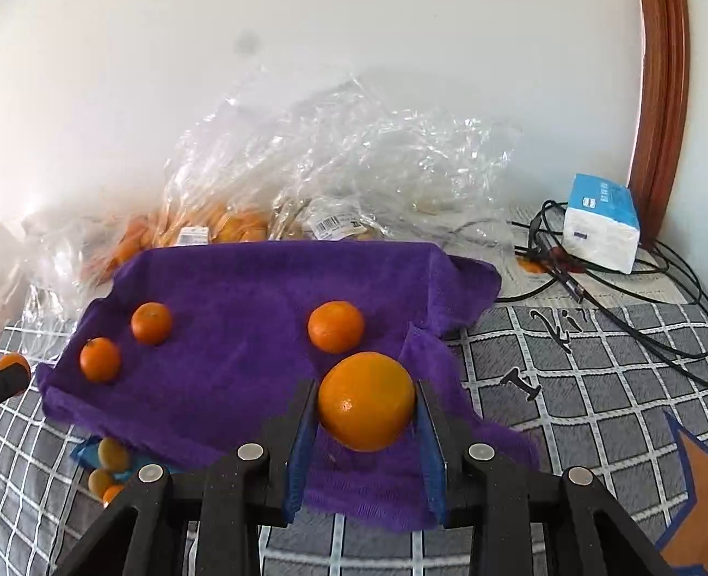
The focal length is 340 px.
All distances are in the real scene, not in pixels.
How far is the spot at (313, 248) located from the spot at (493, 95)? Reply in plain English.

approx 29.6 cm

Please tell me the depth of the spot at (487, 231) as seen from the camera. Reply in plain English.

It's about 33.2 cm away.

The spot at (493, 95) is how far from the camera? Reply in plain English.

It's roughly 34.4 cm from the lens.

